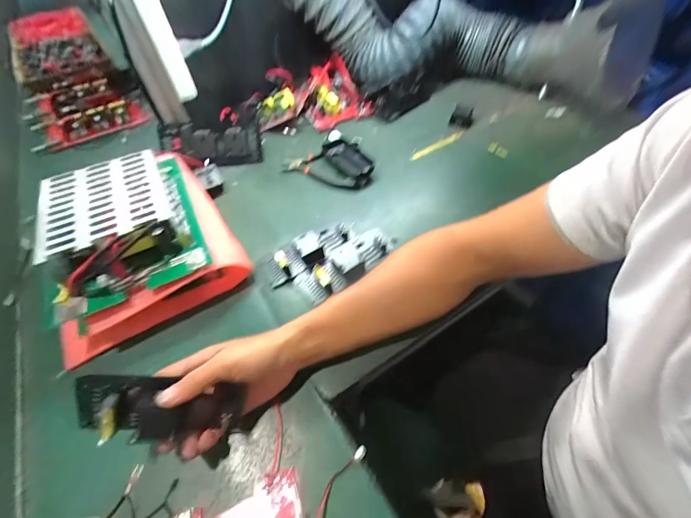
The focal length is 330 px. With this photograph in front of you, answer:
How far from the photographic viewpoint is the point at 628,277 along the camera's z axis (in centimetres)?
25.0

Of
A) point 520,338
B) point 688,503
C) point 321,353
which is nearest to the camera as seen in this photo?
point 688,503

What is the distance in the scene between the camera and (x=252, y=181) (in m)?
0.558

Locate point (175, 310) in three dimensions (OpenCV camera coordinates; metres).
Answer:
(-0.221, 0.067, 0.426)

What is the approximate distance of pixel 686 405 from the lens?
0.209m

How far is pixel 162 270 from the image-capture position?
39.2 cm

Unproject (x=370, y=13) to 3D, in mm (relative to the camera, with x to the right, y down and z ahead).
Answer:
(52, -498, 664)

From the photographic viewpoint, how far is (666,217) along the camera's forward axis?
0.220 metres

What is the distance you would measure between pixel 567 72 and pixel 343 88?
43.9 cm

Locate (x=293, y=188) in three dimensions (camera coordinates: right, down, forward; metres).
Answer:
(-0.085, -0.116, 0.542)

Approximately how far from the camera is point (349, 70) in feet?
2.436

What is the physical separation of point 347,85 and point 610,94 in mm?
491

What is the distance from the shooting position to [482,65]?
700 millimetres

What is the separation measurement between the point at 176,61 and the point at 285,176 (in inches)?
9.71

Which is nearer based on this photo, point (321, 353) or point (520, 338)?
point (321, 353)

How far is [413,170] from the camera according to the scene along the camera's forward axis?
588 mm

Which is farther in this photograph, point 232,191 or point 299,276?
point 232,191

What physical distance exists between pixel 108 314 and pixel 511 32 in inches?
33.18

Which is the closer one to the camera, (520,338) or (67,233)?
(67,233)

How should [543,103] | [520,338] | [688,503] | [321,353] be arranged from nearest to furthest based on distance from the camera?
[688,503], [321,353], [520,338], [543,103]

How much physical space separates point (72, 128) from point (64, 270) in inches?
19.44

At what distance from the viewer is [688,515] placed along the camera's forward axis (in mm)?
222

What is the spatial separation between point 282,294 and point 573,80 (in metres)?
0.672
